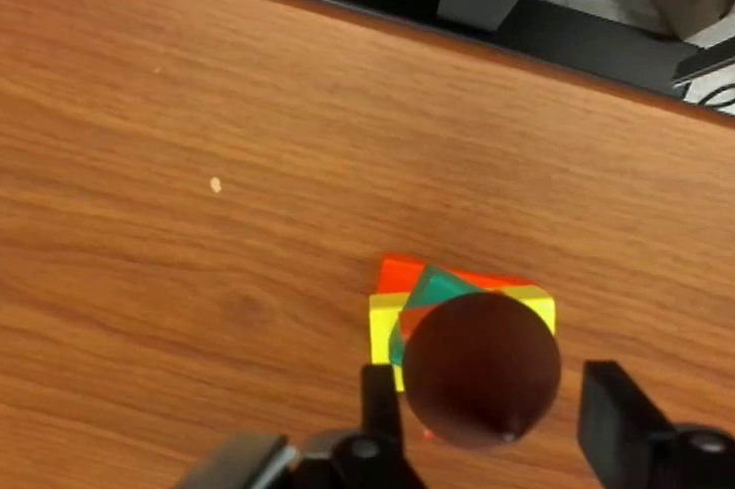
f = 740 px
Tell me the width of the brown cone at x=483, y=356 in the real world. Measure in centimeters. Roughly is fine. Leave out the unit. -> 4
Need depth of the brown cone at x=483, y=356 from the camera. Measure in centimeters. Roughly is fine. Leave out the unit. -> 17
